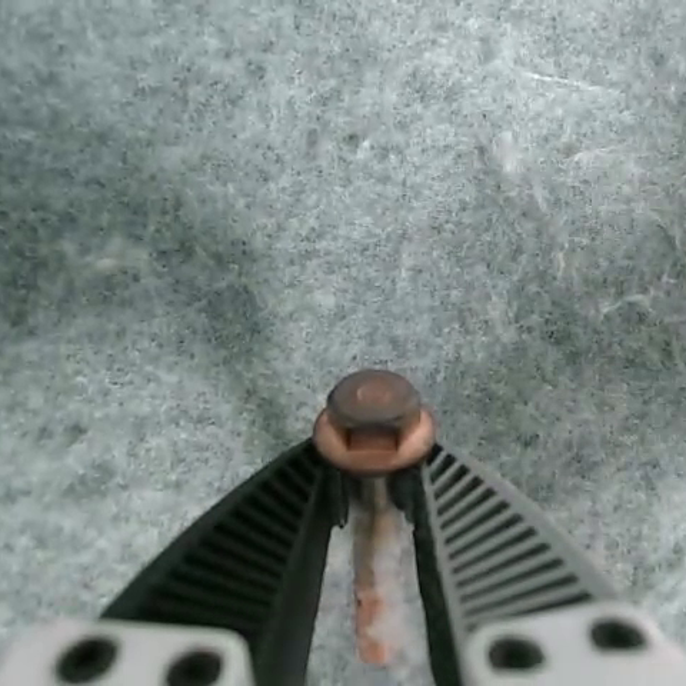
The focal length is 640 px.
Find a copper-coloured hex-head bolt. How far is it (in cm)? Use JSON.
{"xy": [373, 429], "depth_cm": 11.3}
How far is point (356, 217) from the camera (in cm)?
17.8
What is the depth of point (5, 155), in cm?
15.3
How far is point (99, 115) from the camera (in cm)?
16.0
